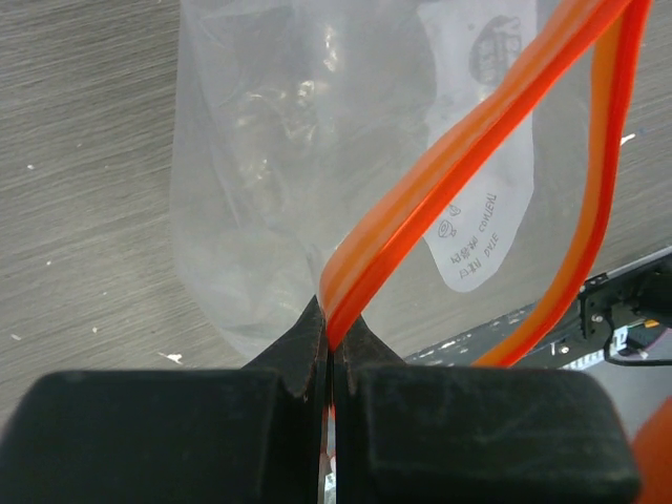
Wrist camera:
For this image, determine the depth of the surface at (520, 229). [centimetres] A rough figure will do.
43 cm

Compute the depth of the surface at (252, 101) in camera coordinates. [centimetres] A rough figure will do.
31 cm

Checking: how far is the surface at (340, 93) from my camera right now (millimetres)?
312 mm

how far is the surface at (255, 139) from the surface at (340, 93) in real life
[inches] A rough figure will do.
3 in

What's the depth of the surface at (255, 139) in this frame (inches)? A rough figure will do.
13 in

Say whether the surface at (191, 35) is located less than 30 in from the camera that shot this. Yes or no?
Yes

